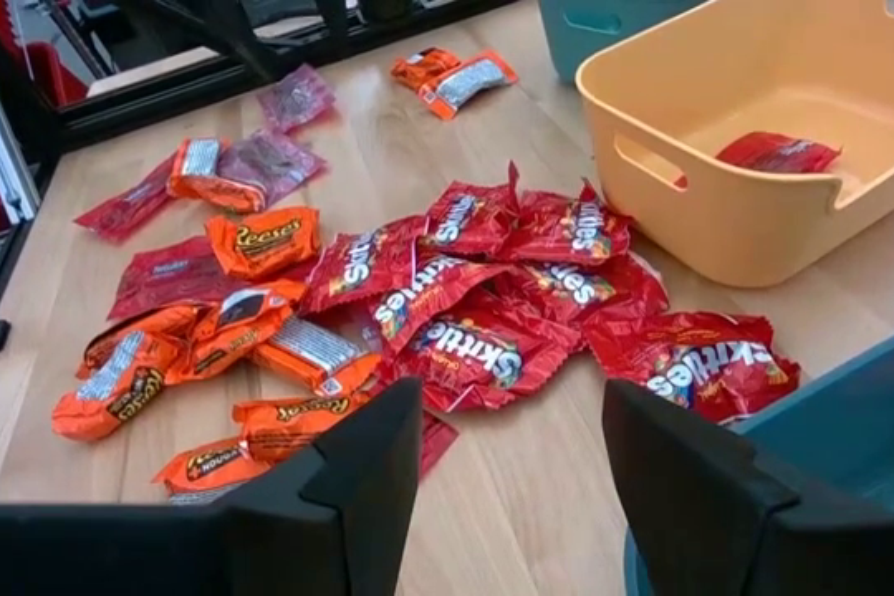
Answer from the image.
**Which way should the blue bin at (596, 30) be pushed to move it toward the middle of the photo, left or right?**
left

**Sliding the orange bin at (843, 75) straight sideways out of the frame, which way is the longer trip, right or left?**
left

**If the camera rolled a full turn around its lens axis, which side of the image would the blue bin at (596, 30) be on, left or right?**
right

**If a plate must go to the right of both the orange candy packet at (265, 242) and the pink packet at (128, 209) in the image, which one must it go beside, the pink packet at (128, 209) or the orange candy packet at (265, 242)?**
the orange candy packet

